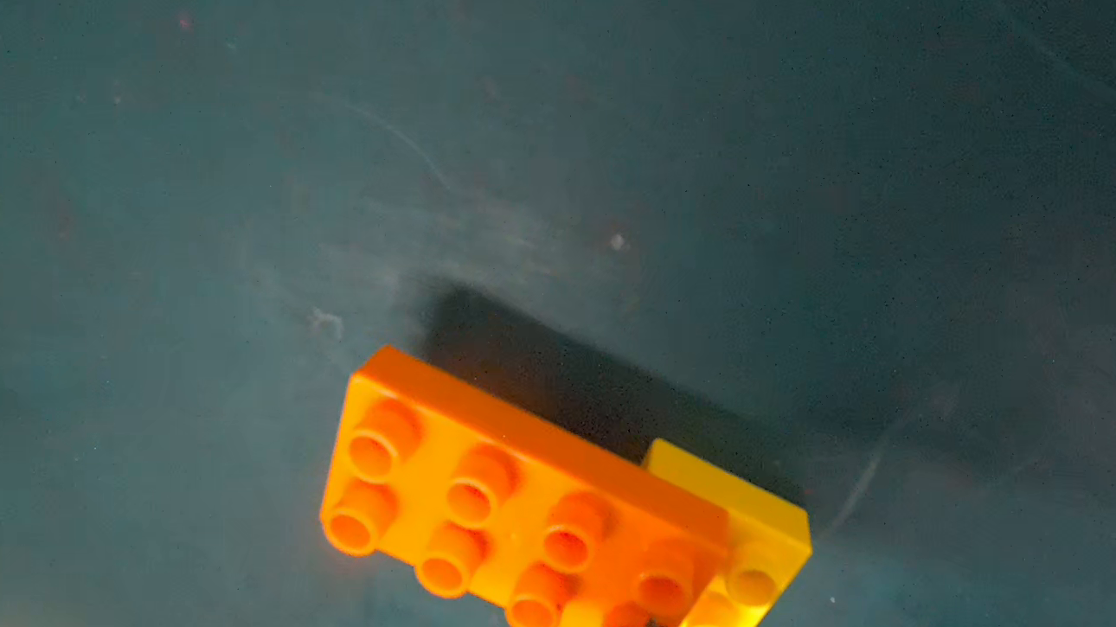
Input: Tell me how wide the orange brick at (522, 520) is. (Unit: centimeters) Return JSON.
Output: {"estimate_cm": 3.2}
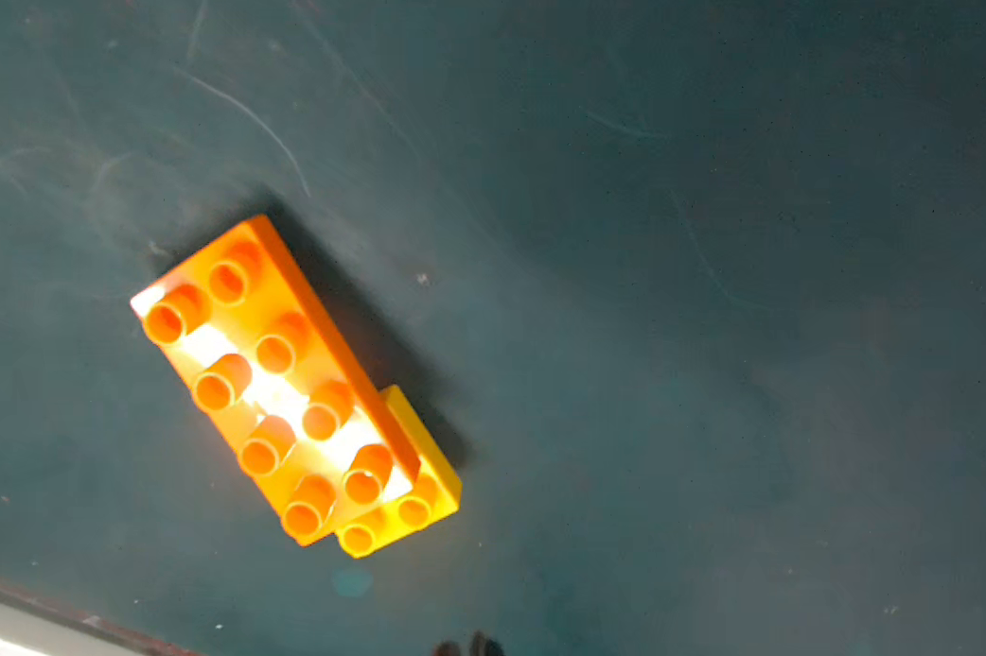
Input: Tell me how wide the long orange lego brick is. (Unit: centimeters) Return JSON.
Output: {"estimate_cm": 3.3}
